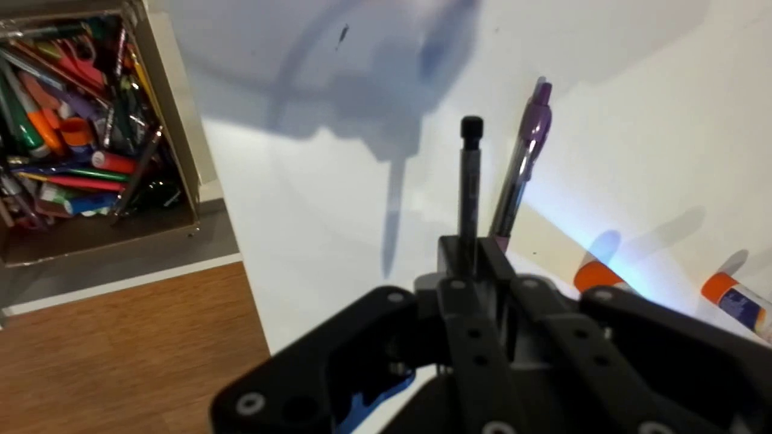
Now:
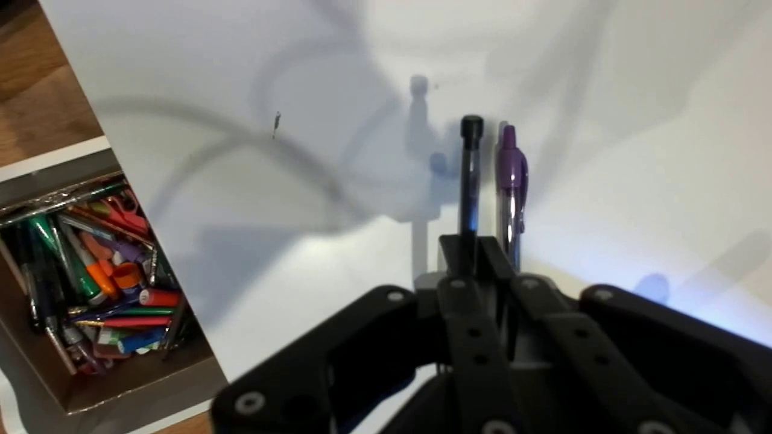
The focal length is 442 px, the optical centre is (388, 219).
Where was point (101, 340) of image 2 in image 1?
[44, 196]
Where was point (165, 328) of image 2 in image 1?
[117, 194]
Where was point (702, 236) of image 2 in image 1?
[657, 206]
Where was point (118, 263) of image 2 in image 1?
[65, 116]
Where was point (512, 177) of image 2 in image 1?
[535, 132]
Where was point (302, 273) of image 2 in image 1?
[331, 185]
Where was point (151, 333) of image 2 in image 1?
[101, 197]
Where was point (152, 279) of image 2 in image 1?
[106, 142]
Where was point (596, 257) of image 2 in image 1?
[574, 210]
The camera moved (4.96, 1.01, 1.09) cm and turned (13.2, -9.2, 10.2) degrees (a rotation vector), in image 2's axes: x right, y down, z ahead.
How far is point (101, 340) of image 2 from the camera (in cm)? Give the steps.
In image 1: (44, 196)
Lens distortion: small
Corrected for the turn = (44, 196) rotated by (-13.2, 9.2, -10.2) degrees = (148, 347)
Shift in x = 148 - 101 = 47 px
Pixels from centre = 148 - 388 = -240 px
Depth = (focal length * move right - pixels from centre * move ahead) / shift = (442 * 4.96 - (-240) * 1.09) / 47 = (2192.32 - (-261.6)) / 47 = 2453.92 / 47 = 52.2 cm
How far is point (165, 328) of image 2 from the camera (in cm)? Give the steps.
In image 1: (117, 194)
Lens distortion: small
Corrected for the turn = (117, 194) rotated by (-13.2, 9.2, -10.2) degrees = (210, 334)
Shift in x = 210 - 165 = 45 px
Pixels from centre = 210 - 388 = -178 px
Depth = (focal length * move right - pixels from centre * move ahead) / shift = (442 * 4.96 - (-178) * 1.09) / 45 = (2192.32 - (-194.02)) / 45 = 2386.34 / 45 = 53.0 cm
